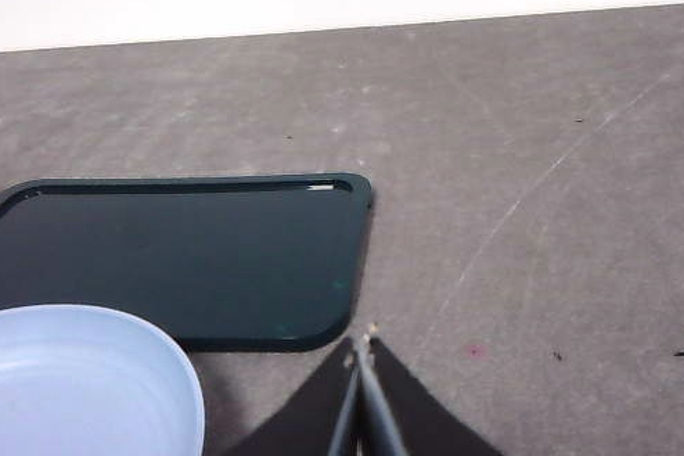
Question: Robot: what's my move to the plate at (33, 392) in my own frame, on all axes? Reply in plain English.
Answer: To get to the plate at (33, 392): 157 millimetres to the left, 109 millimetres down and 149 millimetres forward.

